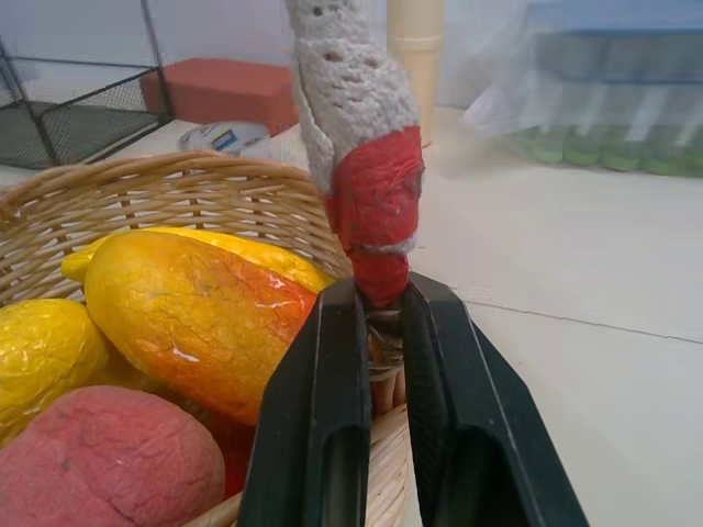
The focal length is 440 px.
Tell me the distance from the viewpoint to point (264,303).
A: 6.6 cm B: 14.2 cm C: 30.3 cm
-> B
farther from camera: point (154,193) or point (409,205)?
A: point (154,193) B: point (409,205)
-> A
what is distance between point (278,179) and point (264,303)
A: 4.7 cm B: 9.1 cm C: 2.4 cm
-> B
How much farther than point (406,183) is point (174,82) from the camera?
A: 47.8 cm B: 104.9 cm
-> A
